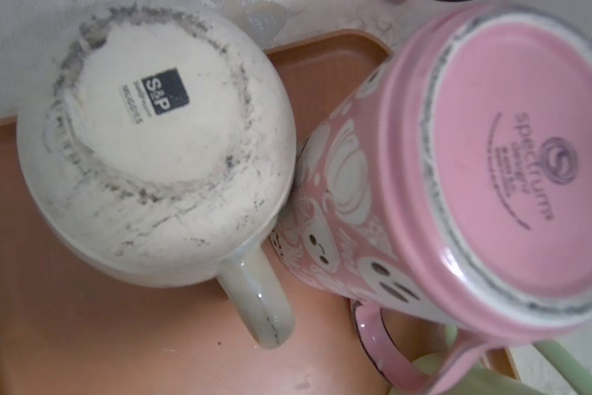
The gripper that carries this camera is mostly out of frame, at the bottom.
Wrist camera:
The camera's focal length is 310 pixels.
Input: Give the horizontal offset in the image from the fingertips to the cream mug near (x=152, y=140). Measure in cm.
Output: 2.8 cm left.
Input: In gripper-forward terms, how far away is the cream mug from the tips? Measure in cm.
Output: 2.3 cm.
